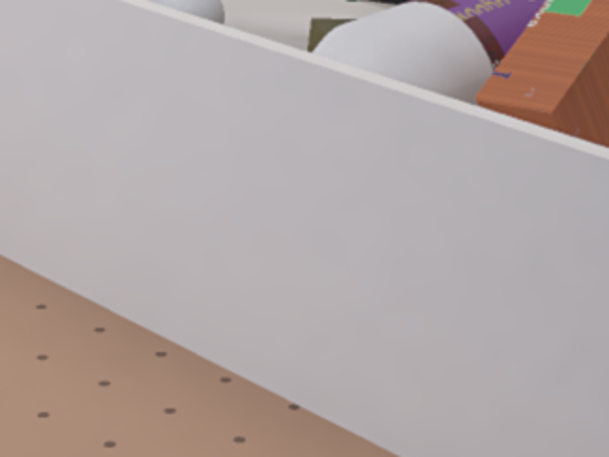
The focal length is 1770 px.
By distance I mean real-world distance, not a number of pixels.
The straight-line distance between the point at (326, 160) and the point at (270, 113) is 27 millimetres.
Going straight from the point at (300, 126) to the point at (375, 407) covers 93 millimetres.
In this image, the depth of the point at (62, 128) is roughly 653 millimetres.
